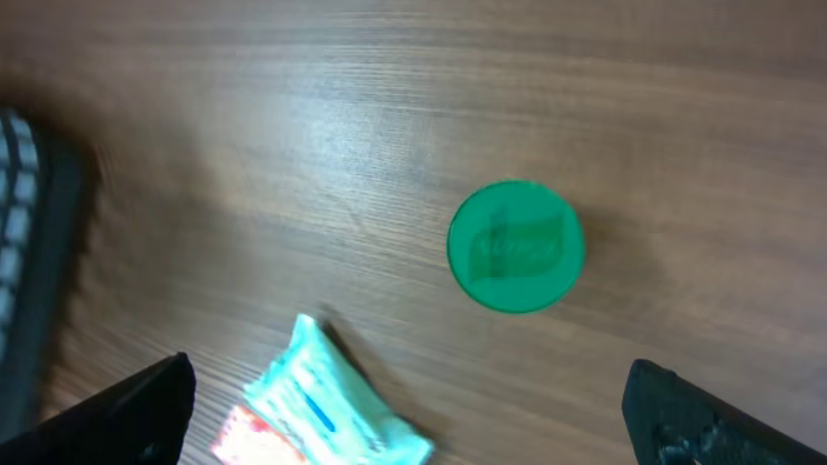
Will the fingertips go beyond the white packet @ (312, 396) if the gripper is pushed forward 8 centimeters?
A: No
B: Yes
-> A
Pretend the robot grabs the green-lidded jar @ (515, 238) and brings it to the white packet @ (312, 396). Does the gripper carry it left or right in the frame?
A: left
B: right
-> A
what vertical direction in the picture gets the gripper away from the white packet @ (312, 396), down or up?
A: up
B: down
-> A
